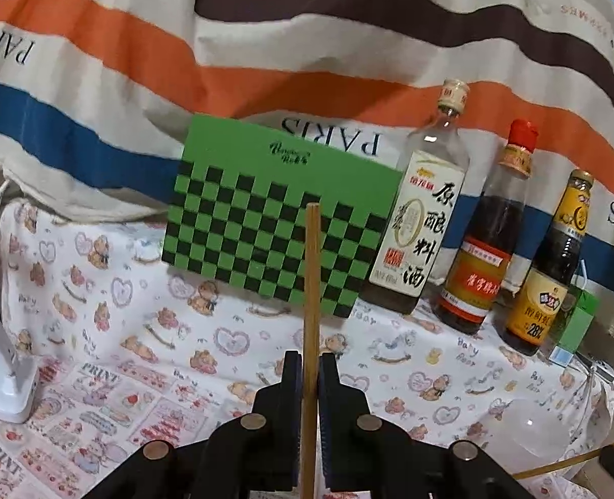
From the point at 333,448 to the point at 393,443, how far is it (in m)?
0.02

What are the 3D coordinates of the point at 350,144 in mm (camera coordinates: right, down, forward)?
(52, -130, 368)

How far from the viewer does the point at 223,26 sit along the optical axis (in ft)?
0.90

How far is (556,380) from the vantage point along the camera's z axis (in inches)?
11.50

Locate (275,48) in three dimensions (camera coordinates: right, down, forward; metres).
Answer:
(-0.031, -0.203, 0.267)

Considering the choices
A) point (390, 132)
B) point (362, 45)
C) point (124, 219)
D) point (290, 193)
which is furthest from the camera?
point (390, 132)

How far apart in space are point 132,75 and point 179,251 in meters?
0.20

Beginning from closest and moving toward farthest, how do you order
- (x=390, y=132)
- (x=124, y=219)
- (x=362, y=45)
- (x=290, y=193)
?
1. (x=290, y=193)
2. (x=362, y=45)
3. (x=124, y=219)
4. (x=390, y=132)

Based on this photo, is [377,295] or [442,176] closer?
[442,176]

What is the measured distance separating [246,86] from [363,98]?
5.46 inches

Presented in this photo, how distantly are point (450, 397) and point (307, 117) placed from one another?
1.216 feet

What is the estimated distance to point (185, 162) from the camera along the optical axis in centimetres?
23.5

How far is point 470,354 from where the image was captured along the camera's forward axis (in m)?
0.29

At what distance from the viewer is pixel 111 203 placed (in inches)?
12.18

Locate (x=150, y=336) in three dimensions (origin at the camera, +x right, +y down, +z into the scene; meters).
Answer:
(-0.168, 0.091, 0.297)

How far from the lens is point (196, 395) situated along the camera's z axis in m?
0.30

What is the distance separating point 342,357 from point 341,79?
0.967 ft

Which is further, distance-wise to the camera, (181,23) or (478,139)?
(478,139)

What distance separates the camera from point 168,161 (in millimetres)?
310

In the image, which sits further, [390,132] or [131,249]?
[390,132]

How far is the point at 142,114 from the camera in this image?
279mm

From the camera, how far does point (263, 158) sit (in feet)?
0.76

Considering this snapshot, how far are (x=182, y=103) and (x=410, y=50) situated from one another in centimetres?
26.6
